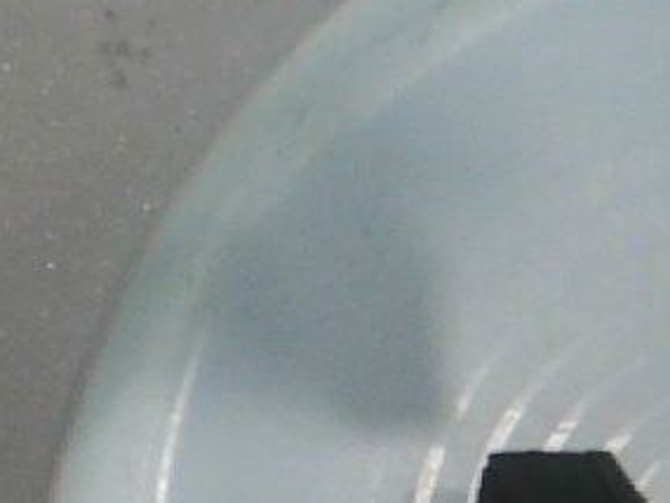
Camera distance of the point at (121, 50)?
A: 14.0 centimeters B: 4.7 centimeters C: 8.1 centimeters D: 24.2 centimeters
A: 14.0 centimeters

Please report the distance between the lens and the point at (337, 184).
A: 23.2 centimeters B: 14.7 centimeters
B: 14.7 centimeters

How far is the point at (255, 306) from where the picture was taken?
A: 22.9 centimeters B: 9.5 centimeters C: 14.8 centimeters D: 6.1 centimeters
C: 14.8 centimeters

Let me know the depth of the point at (318, 55).
A: 29.3 centimeters B: 20.3 centimeters C: 14.1 centimeters D: 9.8 centimeters
C: 14.1 centimeters

Distance of the point at (330, 269) from the lens?
A: 32.4 centimeters B: 6.8 centimeters C: 14.9 centimeters D: 3.1 centimeters
C: 14.9 centimeters

